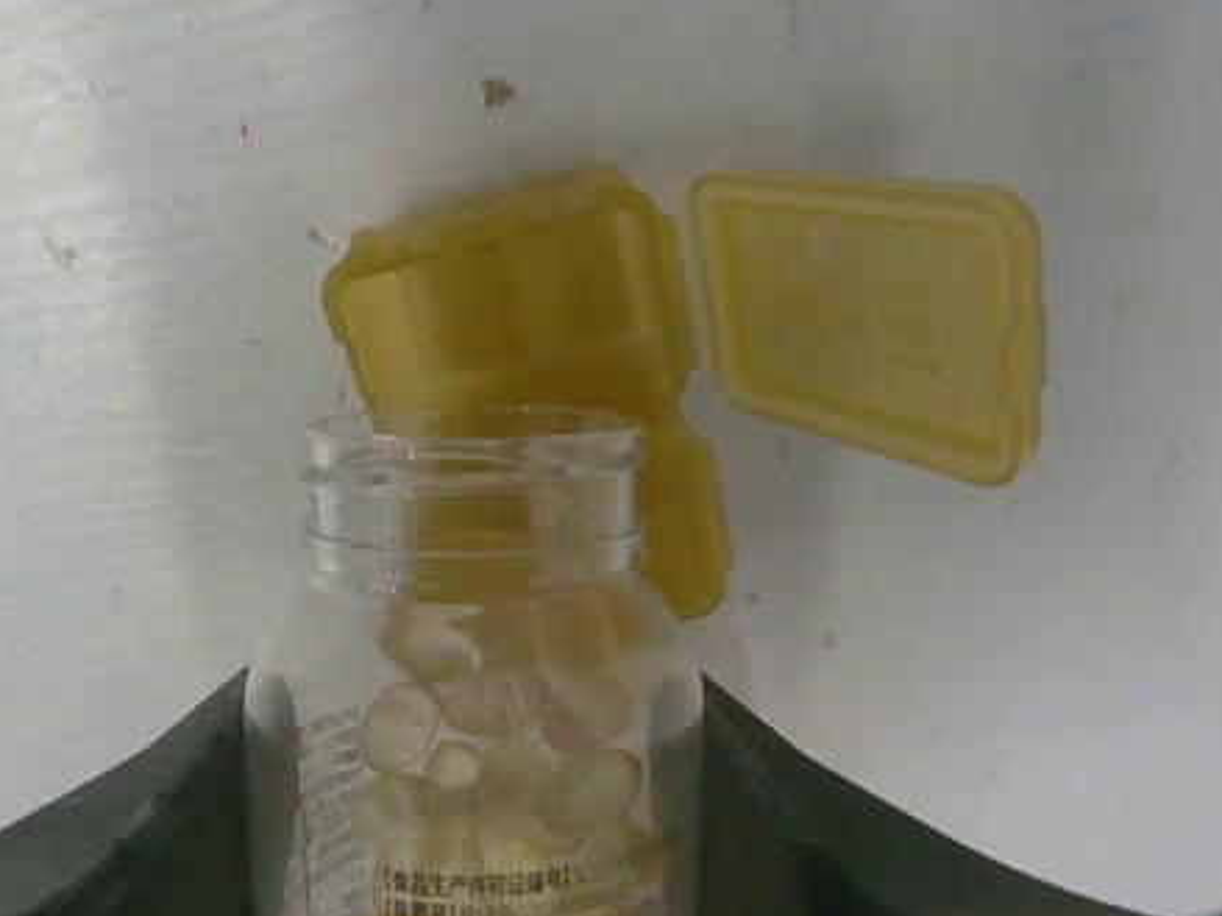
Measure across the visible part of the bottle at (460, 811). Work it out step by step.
Real size: about 4.8 cm
Edge pixels: (249, 811), (697, 811)
Size in pixels = 697 - 249 = 448 px
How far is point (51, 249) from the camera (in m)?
0.143
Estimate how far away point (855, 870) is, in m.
0.079
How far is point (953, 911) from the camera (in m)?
0.067
